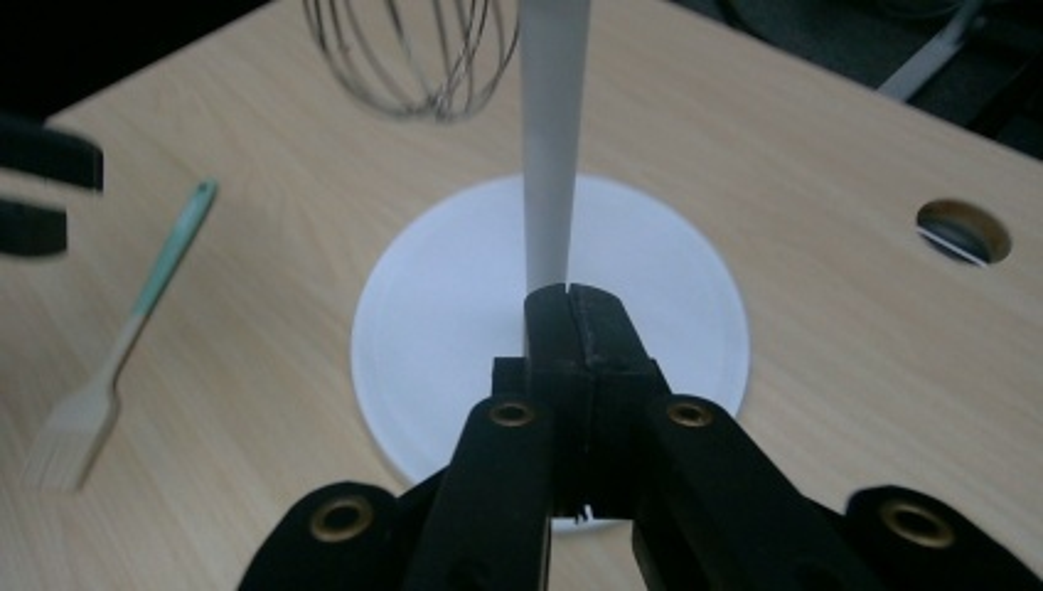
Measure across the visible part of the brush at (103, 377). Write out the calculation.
Physical size ≈ 20.2 cm
Edges: (44, 488), (210, 180)
Size in pixels = √((210 - 44)² + (488 - 180)²) = 350 px
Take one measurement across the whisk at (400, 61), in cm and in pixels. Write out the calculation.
Physical size ≈ 14.8 cm
Edges: (328, 61), (507, 61)
Size in pixels = 507 - 328 = 179 px
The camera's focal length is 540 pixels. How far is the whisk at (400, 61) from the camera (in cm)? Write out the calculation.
Distance from the camera = focal length · physical size / size in pixels = 540 · 14.8 / 179 = 44.6 cm
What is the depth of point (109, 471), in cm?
26.7
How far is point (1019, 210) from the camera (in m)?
0.322
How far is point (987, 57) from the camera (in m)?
1.324
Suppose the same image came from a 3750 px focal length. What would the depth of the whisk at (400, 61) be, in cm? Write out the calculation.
Distance from the camera = focal length · physical size / size in pixels = 3750 · 14.8 / 179 = 310.1 cm
